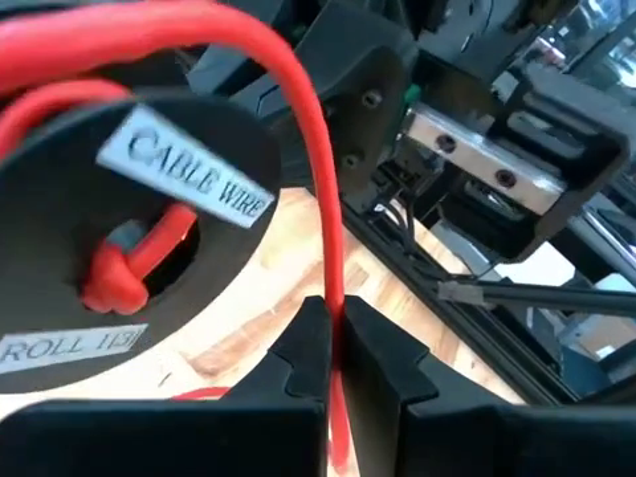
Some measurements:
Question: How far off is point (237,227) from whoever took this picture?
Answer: 9.3cm from the camera.

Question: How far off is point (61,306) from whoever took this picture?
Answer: 7.0cm from the camera.

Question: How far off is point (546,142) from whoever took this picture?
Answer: 12.6cm from the camera.

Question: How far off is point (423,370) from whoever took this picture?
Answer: 6.7cm from the camera.

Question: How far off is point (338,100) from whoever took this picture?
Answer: 12.9cm from the camera.

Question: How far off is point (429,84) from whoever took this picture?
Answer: 13.4cm from the camera.

